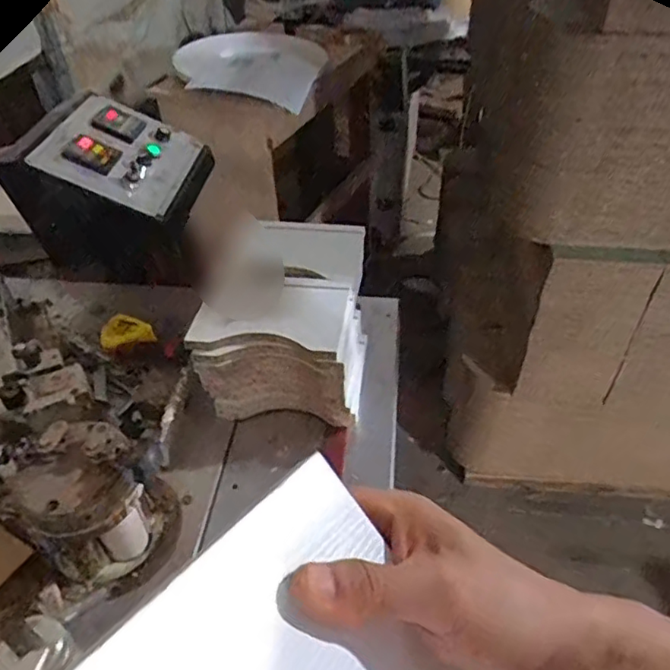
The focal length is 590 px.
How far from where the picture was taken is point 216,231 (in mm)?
1575

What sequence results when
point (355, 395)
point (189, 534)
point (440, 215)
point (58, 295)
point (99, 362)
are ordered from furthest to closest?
1. point (440, 215)
2. point (58, 295)
3. point (99, 362)
4. point (355, 395)
5. point (189, 534)

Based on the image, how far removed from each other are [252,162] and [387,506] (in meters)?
1.317

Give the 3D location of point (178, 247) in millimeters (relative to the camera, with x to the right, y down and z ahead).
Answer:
(-247, -139, 930)

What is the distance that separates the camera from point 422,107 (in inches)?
108.61

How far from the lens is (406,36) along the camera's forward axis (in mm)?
1582

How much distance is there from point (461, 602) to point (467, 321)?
0.880 metres

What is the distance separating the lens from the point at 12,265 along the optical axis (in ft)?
3.756

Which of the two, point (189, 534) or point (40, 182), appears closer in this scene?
point (189, 534)

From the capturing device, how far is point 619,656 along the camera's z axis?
25.7cm

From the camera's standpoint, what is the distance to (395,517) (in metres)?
0.265

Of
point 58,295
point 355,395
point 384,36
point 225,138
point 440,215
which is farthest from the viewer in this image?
point 440,215

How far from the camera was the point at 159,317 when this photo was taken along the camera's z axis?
94.9 cm

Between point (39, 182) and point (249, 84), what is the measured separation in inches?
33.00

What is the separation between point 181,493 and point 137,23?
1.777 meters

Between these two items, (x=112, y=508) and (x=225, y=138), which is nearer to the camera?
(x=112, y=508)

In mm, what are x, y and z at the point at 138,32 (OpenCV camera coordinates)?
(-654, -1008, 1960)

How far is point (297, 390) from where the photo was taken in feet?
2.563

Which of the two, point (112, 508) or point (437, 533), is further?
point (112, 508)

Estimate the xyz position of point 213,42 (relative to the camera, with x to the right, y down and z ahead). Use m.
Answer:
(-0.327, -0.788, 1.587)

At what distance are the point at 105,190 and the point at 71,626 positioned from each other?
611 millimetres

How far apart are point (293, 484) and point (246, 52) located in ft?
4.997

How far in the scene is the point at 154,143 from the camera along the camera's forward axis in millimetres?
1025
